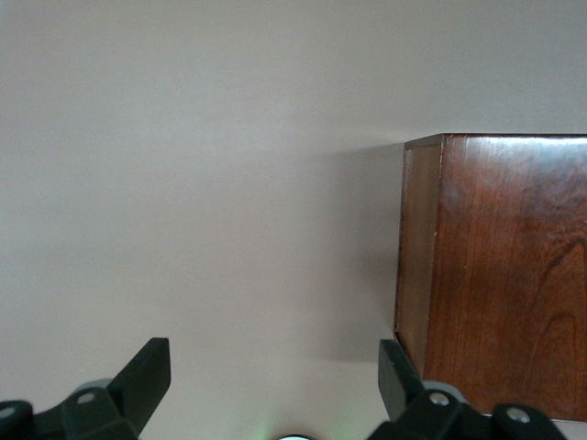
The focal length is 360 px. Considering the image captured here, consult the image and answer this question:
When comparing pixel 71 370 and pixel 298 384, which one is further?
pixel 71 370

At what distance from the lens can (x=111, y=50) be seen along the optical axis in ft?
2.043

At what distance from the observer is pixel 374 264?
0.639 meters

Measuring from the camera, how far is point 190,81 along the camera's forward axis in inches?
24.34

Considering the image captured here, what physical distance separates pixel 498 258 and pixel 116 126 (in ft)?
2.124

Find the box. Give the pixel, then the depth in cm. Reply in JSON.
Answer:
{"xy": [504, 276], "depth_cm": 41.0}

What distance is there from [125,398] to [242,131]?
21.82 inches

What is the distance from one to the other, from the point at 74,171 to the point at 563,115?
859mm

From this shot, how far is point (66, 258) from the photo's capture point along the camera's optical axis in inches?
27.61

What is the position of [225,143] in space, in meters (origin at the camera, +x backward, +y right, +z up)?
(-0.631, -0.126, 0.143)

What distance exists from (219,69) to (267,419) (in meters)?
0.676

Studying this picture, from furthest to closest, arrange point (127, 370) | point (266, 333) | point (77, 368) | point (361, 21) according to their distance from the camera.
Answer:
point (77, 368), point (266, 333), point (361, 21), point (127, 370)

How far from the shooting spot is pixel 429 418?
10.0 cm

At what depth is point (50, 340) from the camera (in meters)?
0.736

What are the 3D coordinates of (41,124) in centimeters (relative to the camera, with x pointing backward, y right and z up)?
(-65.9, -47.6, 18.7)

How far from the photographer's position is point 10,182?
0.685 metres

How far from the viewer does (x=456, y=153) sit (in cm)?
39.3

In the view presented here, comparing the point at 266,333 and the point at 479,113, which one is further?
the point at 266,333
